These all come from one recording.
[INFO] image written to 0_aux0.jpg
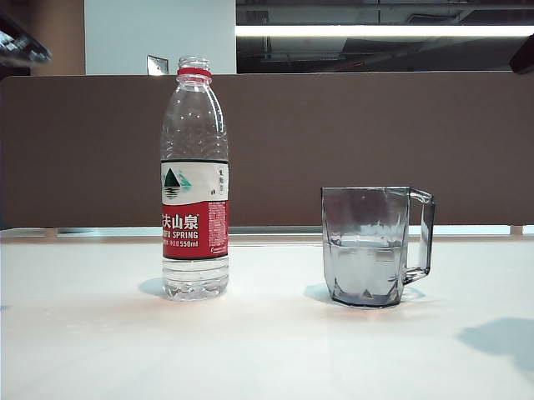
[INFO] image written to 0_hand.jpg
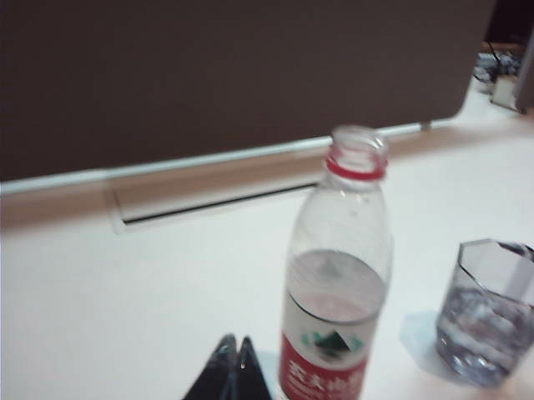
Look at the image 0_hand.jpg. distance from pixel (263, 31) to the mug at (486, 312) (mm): 482
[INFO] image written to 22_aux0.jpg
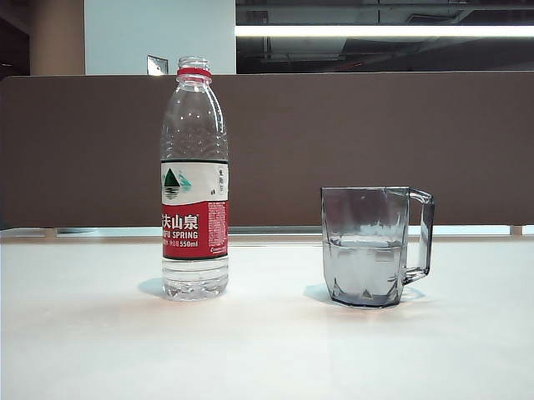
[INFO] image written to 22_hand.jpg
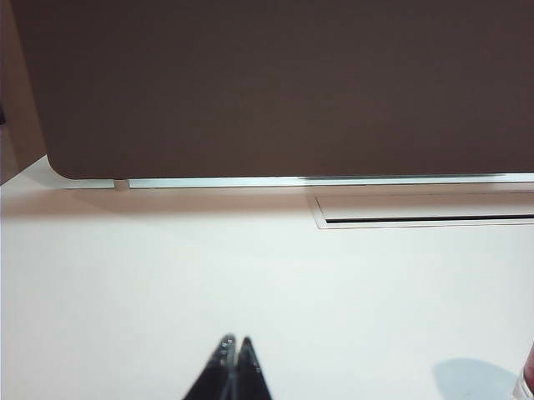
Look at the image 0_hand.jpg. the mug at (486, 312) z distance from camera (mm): 296
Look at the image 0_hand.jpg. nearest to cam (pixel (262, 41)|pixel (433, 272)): pixel (433, 272)
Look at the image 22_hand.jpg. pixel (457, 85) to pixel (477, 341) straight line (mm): 406
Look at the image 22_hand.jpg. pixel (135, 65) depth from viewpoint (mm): 534
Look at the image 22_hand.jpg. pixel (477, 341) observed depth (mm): 336
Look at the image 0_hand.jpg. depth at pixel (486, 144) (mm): 842
